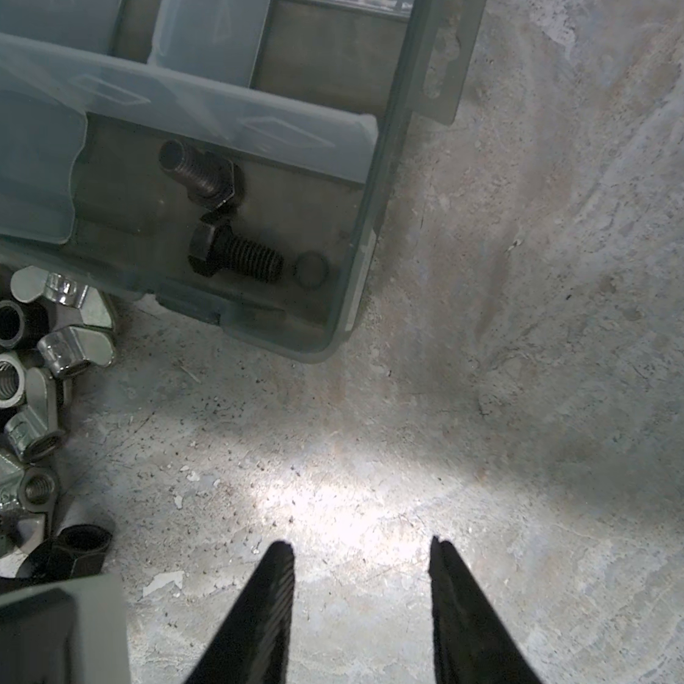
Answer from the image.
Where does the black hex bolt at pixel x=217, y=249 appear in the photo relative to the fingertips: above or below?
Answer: above
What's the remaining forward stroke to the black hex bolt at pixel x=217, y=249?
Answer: about 95 millimetres
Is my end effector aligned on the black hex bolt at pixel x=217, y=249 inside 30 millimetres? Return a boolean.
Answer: false
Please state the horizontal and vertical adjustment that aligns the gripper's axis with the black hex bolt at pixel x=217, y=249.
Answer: 52 millimetres left / 41 millimetres up
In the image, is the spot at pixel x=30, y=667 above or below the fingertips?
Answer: below
